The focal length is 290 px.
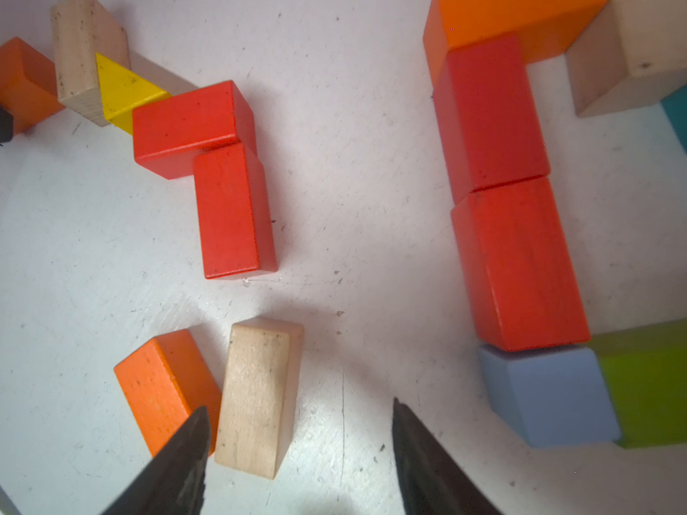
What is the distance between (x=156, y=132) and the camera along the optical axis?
0.458 ft

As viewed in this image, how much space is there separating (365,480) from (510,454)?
2.70 inches

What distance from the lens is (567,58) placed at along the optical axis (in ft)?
0.508

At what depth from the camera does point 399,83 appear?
162 millimetres

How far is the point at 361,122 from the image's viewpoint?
162 millimetres

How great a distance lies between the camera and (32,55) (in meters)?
0.159

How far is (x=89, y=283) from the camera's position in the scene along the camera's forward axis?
0.167 metres

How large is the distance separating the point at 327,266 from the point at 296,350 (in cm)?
4.4

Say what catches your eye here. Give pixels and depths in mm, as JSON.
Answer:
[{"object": "pale wood brick", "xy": [258, 397], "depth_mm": 127}, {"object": "loose orange brick", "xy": [165, 392], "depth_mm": 132}, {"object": "light blue cube", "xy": [548, 392], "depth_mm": 117}]

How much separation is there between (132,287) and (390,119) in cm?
17.9

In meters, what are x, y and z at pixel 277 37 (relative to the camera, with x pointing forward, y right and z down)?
(0.170, -0.041, -0.124)

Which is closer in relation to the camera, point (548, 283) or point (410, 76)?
point (548, 283)

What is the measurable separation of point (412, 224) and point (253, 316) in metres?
0.098

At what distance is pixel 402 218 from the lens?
156 millimetres

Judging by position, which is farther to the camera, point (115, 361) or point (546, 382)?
point (115, 361)

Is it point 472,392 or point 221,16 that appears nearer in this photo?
point 472,392

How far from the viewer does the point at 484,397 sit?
14.8 cm

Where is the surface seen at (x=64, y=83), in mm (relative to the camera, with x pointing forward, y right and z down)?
(148, -163, -95)
